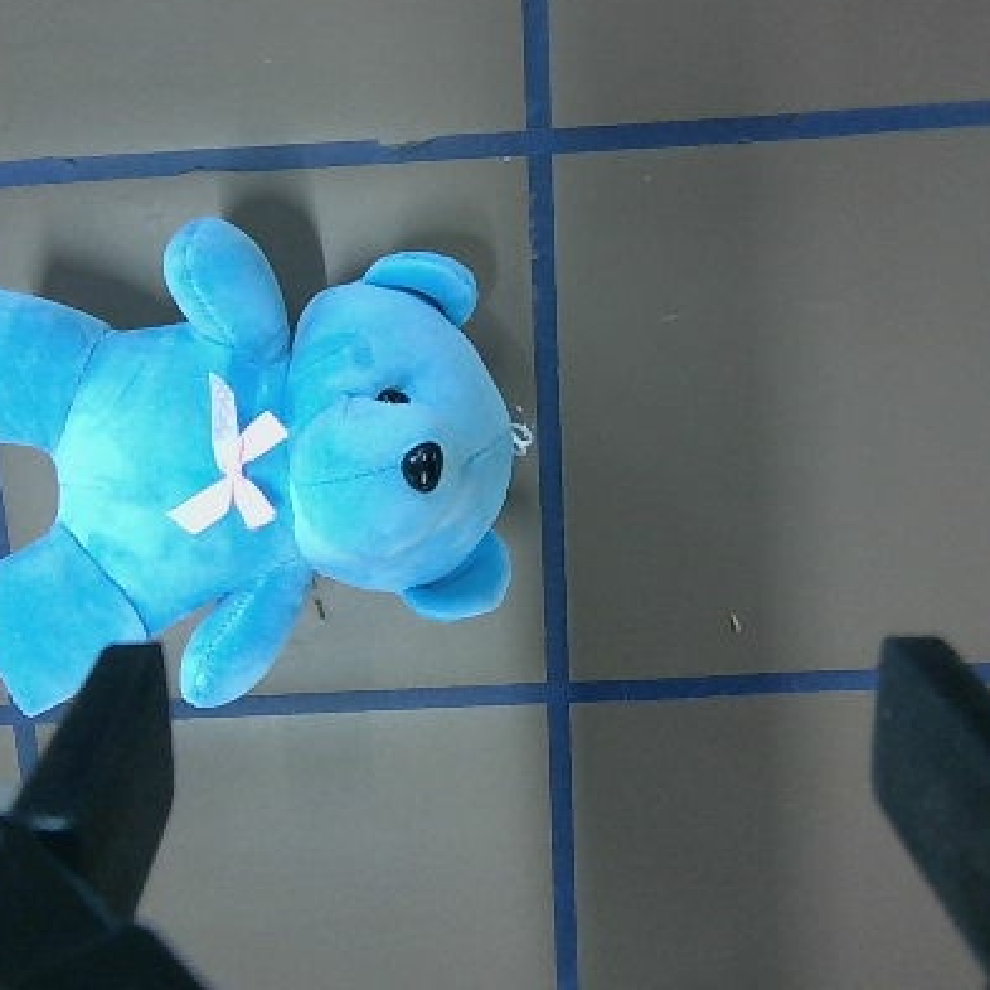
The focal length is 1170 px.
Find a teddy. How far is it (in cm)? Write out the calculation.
Pixel: (240, 459)
Opposite edges: (166, 246), (281, 648)
Apparent span = sqrt((281 - 166)**2 + (648 - 246)**2) = 418 px
Real span ~ 15.5 cm
Depth = focal length * real span / apparent span = 1170 * 15.5 / 418 = 43.4 cm
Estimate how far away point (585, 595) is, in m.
0.487
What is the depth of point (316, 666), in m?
0.493
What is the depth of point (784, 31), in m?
0.452
